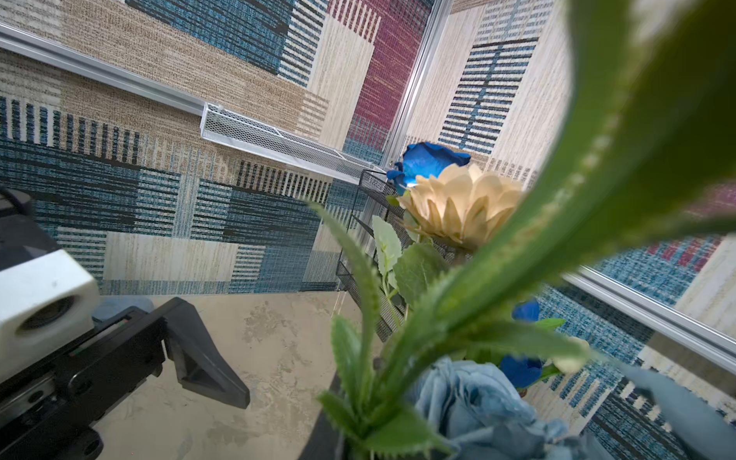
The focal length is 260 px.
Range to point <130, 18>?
That's 43.3 cm.

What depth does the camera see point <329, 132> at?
Roughly 69.8 cm from the viewpoint.

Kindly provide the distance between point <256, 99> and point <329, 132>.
It comes to 19.1 cm.

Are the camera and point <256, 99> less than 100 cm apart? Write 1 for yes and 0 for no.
1

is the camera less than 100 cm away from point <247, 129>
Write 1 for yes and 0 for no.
1

